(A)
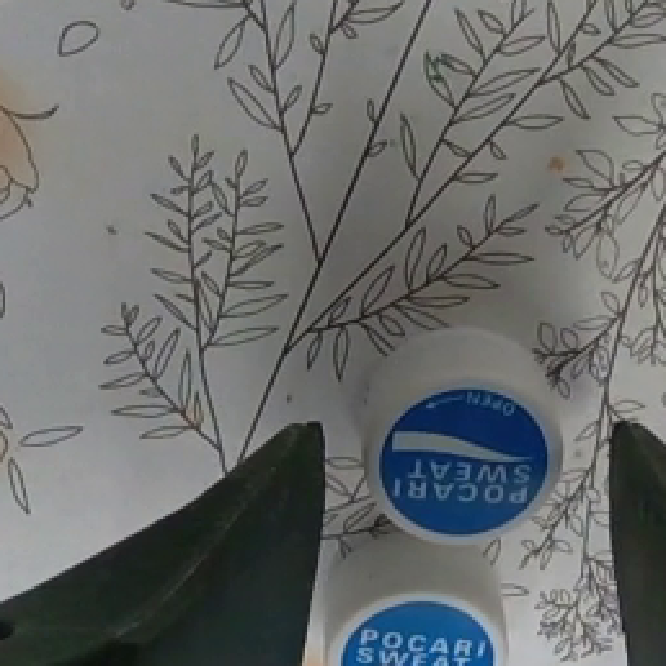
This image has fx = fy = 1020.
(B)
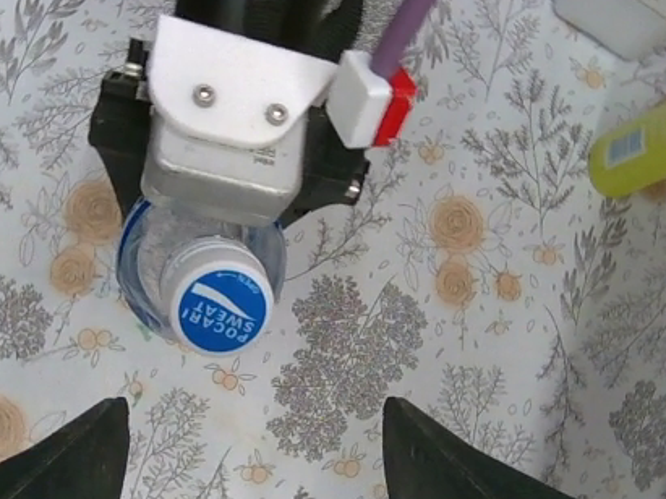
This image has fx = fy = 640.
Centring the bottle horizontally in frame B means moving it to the right.
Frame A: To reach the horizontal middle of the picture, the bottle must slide left.
